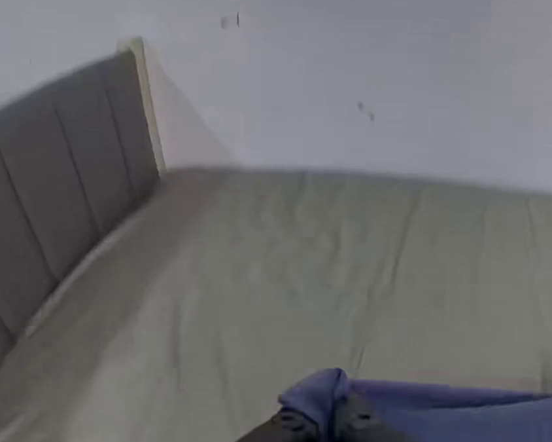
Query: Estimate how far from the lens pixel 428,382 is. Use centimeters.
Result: 44.0 cm
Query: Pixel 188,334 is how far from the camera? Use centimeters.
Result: 55.2 cm
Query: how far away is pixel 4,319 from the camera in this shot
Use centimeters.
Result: 53.6 cm
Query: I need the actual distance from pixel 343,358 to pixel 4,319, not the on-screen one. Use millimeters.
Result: 579 mm
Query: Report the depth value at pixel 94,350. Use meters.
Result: 0.534 m
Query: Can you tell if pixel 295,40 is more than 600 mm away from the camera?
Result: Yes
